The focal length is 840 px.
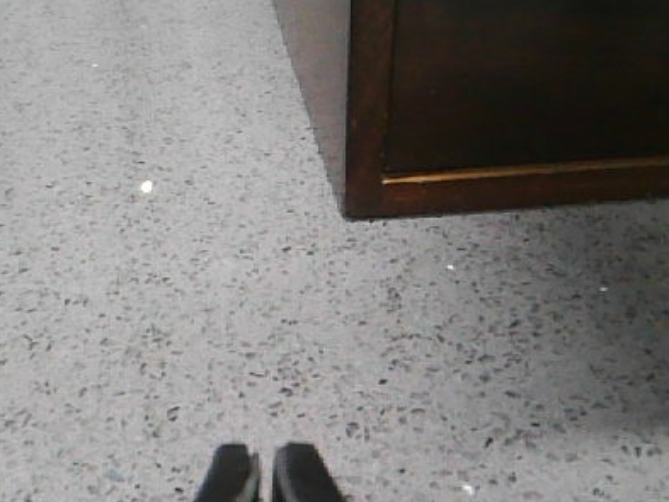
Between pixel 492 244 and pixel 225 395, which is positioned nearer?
pixel 225 395

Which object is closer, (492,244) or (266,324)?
(266,324)

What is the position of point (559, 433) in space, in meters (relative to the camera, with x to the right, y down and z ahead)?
(0.049, 0.040, 0.188)

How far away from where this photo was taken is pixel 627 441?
18.7 cm

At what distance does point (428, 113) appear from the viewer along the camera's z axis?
0.24 metres

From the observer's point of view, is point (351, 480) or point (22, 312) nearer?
point (351, 480)

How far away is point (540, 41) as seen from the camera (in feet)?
0.78

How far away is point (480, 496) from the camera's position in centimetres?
17.3

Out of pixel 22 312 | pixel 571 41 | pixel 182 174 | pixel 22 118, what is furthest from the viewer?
pixel 22 118

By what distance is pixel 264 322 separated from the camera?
8.56 inches

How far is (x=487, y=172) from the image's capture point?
0.839ft

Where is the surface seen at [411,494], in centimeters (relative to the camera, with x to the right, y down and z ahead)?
(1.6, 5.0, 17.3)

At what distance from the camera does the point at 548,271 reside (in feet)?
0.78

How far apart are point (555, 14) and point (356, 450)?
130 millimetres

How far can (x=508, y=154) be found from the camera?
0.838 ft

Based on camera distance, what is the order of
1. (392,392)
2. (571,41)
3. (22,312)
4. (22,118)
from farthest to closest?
(22,118)
(571,41)
(22,312)
(392,392)

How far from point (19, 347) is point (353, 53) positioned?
4.60 inches

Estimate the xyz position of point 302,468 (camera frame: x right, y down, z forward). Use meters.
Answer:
(-0.004, 0.027, 0.103)

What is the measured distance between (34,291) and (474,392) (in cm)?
12.0

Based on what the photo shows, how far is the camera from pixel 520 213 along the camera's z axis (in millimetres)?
264

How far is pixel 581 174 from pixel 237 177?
0.11 m

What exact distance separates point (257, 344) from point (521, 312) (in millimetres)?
69

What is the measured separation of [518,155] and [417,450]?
0.356 feet
